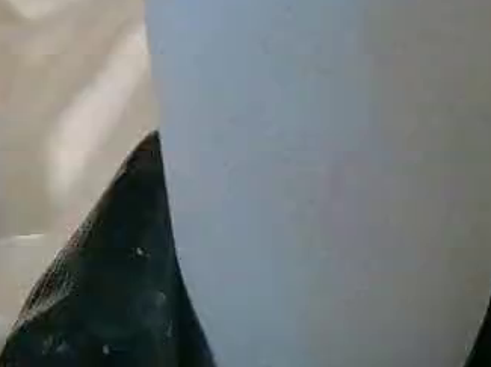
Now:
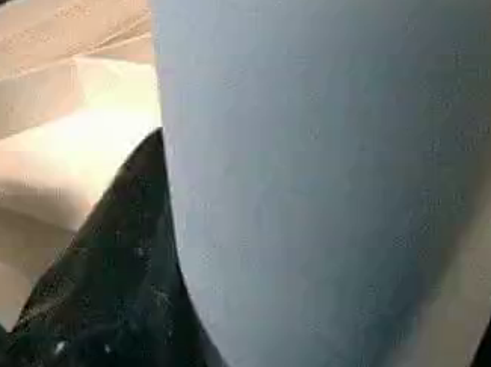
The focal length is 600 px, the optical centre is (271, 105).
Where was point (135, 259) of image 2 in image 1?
on the gripper
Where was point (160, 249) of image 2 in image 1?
on the gripper
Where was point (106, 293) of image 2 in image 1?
on the gripper
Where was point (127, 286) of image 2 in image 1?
on the gripper
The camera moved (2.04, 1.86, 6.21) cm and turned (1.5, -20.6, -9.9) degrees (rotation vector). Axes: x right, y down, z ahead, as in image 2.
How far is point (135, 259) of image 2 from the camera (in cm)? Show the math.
Match in image 1: it moves with the camera, so can't triangulate
Depth ≈ 6.5 cm
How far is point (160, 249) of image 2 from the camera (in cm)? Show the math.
Match in image 1: it moves with the camera, so can't triangulate
Depth ≈ 6.8 cm
